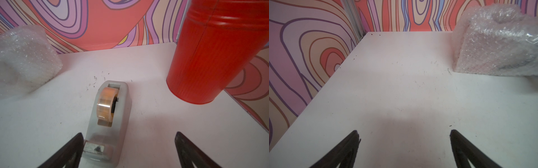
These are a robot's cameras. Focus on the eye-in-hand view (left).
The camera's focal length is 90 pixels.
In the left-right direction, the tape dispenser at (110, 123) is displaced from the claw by 3 centimetres left.
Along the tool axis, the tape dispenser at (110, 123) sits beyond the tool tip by 4 centimetres.
